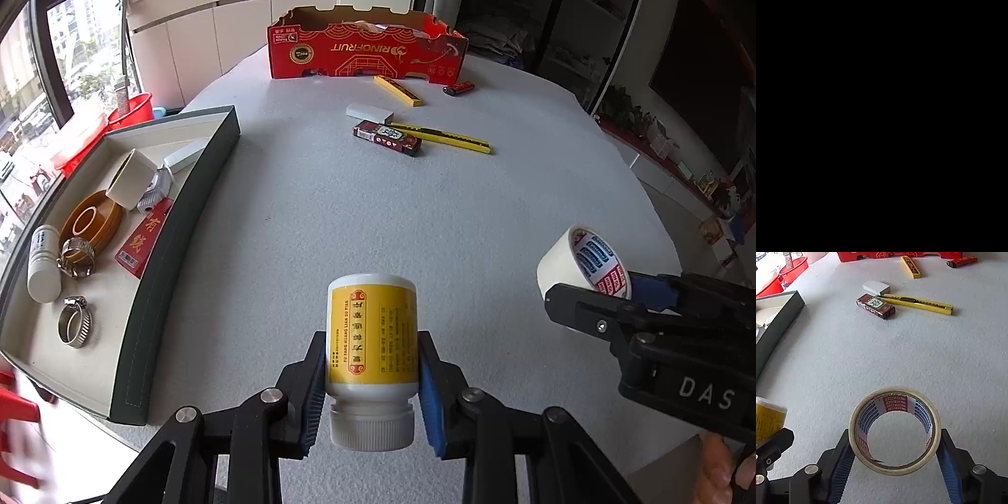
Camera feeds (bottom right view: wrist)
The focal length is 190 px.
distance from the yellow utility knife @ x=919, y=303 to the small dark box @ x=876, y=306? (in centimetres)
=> Best guess: 6.1 cm.
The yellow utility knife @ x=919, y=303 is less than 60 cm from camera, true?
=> yep
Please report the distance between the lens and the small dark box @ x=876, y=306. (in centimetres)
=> The depth is 26.2 cm.
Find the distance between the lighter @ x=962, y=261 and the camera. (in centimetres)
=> 30.0 cm.
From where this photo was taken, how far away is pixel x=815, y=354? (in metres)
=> I'd say 0.257 m.
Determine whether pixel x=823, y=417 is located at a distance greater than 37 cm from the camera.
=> nope
